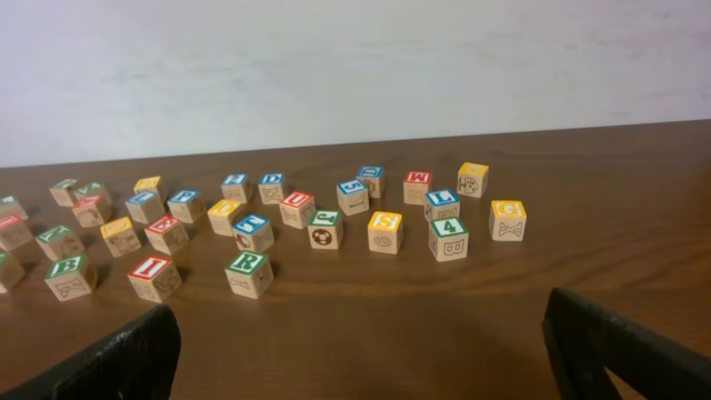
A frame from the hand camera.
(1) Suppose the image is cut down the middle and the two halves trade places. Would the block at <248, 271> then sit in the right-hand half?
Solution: yes
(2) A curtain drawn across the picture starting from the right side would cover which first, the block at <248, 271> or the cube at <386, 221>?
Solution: the cube
